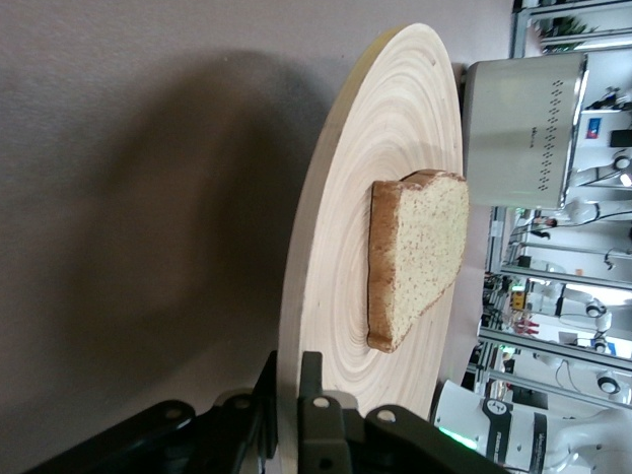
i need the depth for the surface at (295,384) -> 5.0 in
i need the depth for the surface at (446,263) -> 12.5 in
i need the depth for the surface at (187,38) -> 6.8 in
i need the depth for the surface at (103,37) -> 5.6 in
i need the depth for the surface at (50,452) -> 5.6 in
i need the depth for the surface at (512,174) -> 25.9 in
